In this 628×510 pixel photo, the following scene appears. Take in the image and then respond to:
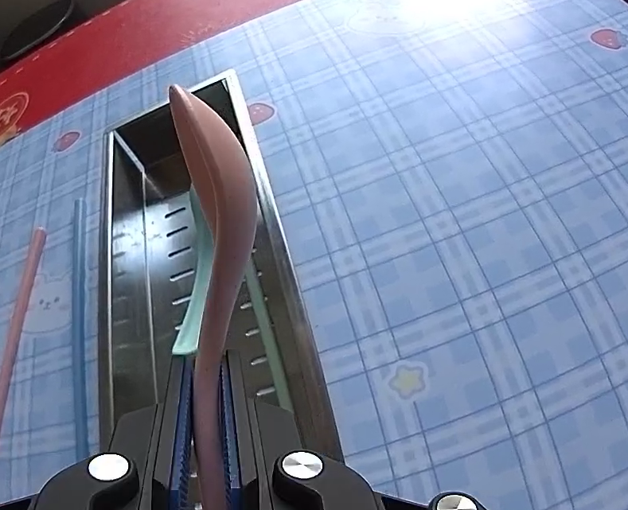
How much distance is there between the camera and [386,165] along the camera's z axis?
27.2 cm

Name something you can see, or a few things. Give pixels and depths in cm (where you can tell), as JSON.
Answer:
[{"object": "long steel utensil tray", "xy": [125, 284], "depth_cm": 23.9}, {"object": "pink spoon", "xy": [216, 236], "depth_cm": 11.7}, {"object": "green spoon", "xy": [200, 276]}]

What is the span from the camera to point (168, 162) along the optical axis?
32.0 centimetres

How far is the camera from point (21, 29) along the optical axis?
39.79 inches

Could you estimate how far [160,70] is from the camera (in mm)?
398

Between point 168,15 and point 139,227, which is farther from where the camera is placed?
point 168,15

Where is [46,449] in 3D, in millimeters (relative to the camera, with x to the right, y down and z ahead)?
(-140, 108, 223)

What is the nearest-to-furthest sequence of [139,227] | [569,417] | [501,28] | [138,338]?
[569,417], [138,338], [139,227], [501,28]

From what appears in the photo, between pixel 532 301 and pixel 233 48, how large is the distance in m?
0.307

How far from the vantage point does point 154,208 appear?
0.986 feet

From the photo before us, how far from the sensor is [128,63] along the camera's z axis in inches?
16.78

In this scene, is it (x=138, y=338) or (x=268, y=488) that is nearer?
(x=268, y=488)

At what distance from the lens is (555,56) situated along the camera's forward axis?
0.936 feet

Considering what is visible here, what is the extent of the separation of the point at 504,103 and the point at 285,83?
154 millimetres

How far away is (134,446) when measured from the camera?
0.258ft

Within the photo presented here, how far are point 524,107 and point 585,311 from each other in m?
0.132

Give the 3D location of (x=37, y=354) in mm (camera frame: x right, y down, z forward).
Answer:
(-166, 62, 261)

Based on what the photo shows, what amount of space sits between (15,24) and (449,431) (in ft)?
4.592
